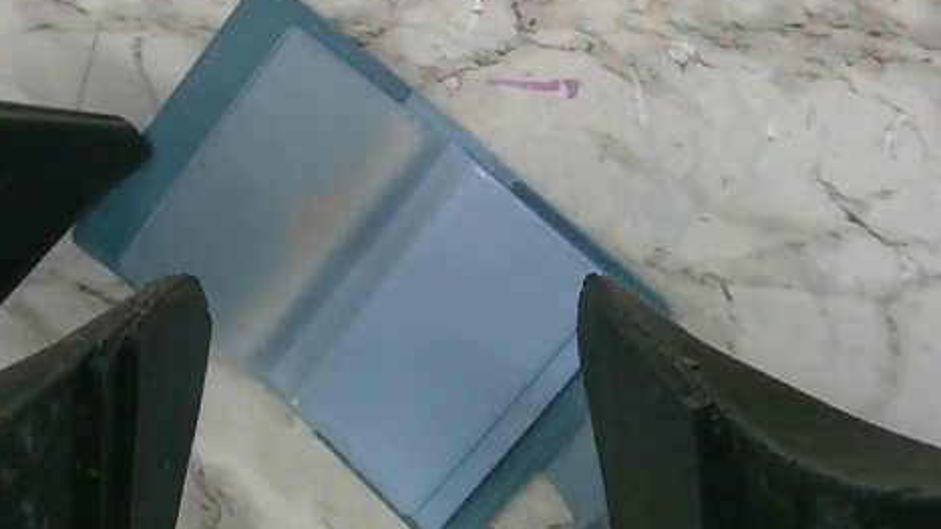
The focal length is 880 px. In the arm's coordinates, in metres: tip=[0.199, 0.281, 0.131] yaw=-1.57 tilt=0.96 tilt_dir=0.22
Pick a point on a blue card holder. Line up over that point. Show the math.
Blue card holder: at (387, 264)
Where the gripper would land: (516, 266)
Offset right in the image: about -0.039 m
Offset up in the image: about 0.001 m
Image right, in the arm's axes = (cos(yaw), sin(yaw)) = (cos(-1.57), sin(-1.57)) = (0.001, -1.000)
Image up, in the arm's axes = (-sin(yaw), cos(yaw)) = (1.000, 0.001)
Move = offset right * image right + offset up * image up = -0.039 * (0.001, -1.000) + 0.001 * (1.000, 0.001) = (0.001, 0.039) m
Goal = tip + move = (0.199, 0.281) + (0.001, 0.039) = (0.200, 0.320) m
Distance to move = sqrt(0.001^2 + 0.039^2) = 0.039 m
Lined up already (within 0.02 m)? 0.039 >= 0.02, so no
